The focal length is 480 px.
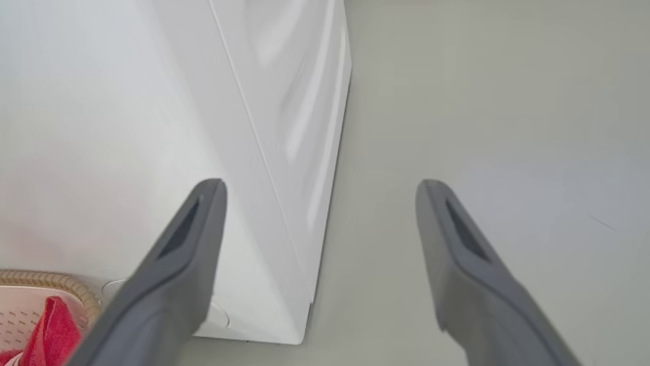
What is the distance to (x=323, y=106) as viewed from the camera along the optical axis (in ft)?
1.501

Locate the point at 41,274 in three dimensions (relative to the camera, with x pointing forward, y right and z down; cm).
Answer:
(35.7, -21.1, 6.8)

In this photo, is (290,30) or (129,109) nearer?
(129,109)

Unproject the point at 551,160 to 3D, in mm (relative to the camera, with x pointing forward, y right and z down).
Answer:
(506, 235, -24)

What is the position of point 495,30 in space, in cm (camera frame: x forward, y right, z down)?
(65.7, 24.0, -21.3)

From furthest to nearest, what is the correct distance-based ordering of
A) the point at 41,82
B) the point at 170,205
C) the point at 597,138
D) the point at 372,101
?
the point at 372,101
the point at 597,138
the point at 170,205
the point at 41,82

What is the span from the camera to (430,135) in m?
0.555

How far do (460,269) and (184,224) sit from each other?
4.8 centimetres

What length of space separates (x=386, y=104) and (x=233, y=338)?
327mm

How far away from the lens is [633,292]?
406mm

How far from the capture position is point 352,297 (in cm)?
44.4

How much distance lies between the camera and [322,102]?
45.7 cm

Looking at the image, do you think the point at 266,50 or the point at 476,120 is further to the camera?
the point at 476,120

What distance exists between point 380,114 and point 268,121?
0.977 feet

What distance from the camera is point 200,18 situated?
0.211m

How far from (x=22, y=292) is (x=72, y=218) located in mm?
120

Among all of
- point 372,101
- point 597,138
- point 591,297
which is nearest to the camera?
point 591,297

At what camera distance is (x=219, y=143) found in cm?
23.8

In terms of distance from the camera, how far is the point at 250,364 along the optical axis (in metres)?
0.421

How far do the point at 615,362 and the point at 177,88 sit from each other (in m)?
0.369

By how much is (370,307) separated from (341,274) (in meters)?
0.040

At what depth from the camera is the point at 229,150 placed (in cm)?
24.8
